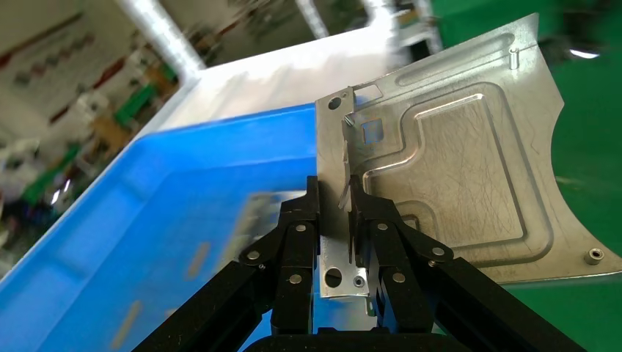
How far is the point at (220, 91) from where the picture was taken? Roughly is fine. Approx. 0.68 metres.
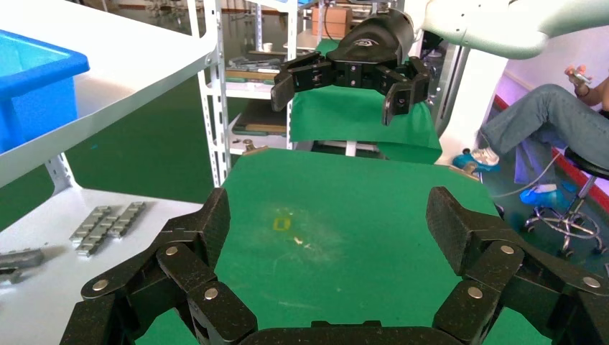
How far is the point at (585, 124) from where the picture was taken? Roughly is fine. Approx. 1.38 metres.
